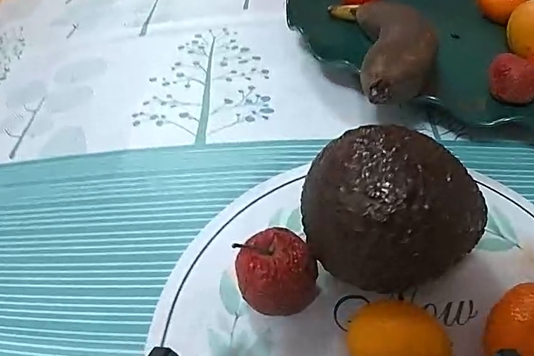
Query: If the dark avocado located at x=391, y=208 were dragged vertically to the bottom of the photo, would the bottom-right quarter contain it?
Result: Yes.
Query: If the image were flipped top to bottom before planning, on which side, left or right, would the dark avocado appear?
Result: Right.
